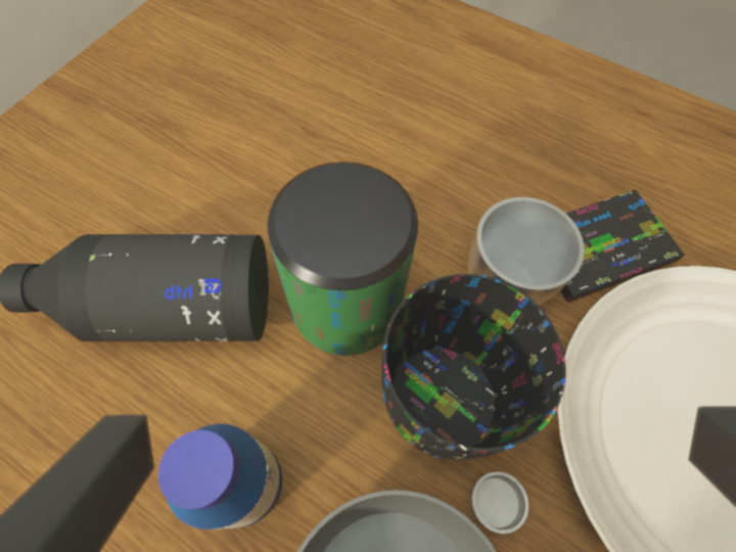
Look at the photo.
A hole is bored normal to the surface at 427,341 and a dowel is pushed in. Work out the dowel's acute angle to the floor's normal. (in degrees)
80
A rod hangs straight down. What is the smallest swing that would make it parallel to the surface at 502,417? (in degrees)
10
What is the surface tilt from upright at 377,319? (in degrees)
0
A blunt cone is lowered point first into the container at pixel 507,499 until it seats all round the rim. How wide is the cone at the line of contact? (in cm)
2.8
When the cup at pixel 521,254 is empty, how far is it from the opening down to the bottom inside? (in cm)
5.7
